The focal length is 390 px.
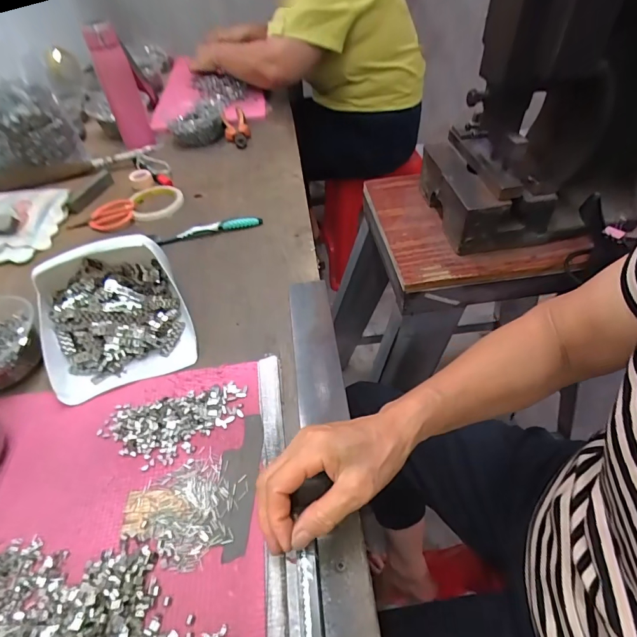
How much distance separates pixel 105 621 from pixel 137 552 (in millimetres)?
46

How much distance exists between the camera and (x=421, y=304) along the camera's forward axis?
1.958ft

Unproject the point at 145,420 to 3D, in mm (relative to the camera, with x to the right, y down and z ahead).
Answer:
(-170, 100, 387)

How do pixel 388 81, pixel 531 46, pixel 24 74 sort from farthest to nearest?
1. pixel 388 81
2. pixel 24 74
3. pixel 531 46

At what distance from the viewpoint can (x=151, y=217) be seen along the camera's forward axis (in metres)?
0.67

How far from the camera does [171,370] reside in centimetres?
44.5

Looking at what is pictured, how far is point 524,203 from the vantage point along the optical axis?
54.6cm

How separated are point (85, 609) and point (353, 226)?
1435mm

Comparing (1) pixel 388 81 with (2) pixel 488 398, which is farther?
(1) pixel 388 81

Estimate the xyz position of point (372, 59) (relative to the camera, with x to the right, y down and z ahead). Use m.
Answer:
(0.143, -0.680, 1.036)

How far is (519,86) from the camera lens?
1.605ft

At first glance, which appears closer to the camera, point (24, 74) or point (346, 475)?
point (346, 475)

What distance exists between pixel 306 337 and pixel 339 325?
24.10 inches

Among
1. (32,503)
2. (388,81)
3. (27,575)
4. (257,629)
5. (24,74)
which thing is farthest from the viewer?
(388,81)

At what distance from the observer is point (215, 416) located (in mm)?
386

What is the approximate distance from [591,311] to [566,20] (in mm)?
315

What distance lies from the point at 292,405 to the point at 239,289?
0.636 feet

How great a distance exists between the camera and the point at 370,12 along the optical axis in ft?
3.53

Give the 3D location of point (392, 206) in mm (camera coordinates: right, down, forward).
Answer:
(132, -200, 702)

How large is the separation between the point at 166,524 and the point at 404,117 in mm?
1301

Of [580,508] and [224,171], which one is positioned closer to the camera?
[580,508]

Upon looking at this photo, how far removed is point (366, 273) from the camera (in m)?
0.91

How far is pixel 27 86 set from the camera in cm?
71.1
